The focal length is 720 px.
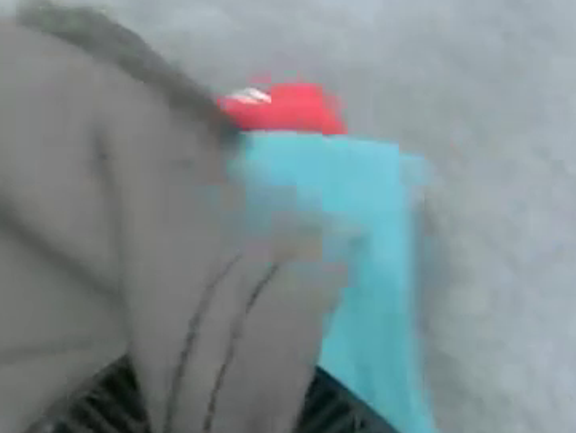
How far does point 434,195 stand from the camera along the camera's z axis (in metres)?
0.302

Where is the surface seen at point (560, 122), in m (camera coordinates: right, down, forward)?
(0.118, -0.040, 0.322)

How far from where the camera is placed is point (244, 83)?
0.292 meters

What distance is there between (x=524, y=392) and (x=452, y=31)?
154 millimetres

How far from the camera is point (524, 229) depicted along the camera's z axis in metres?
0.308

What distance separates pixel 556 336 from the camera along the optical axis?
0.302 metres

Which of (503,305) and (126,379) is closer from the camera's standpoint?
(126,379)

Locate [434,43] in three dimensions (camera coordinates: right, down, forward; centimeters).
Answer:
(6.2, -7.3, 31.5)

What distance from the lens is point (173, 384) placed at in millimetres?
115

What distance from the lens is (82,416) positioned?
0.341 ft

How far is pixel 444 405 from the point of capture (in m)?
0.286

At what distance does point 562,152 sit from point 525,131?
1.9 centimetres

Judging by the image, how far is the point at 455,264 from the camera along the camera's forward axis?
11.75 inches

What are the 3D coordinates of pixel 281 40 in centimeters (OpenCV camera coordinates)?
(-0.3, -7.1, 29.9)

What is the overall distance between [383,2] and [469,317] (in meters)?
0.136

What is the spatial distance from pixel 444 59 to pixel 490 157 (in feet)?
0.150

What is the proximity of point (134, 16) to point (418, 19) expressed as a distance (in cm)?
11.9

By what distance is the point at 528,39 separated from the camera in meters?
0.326
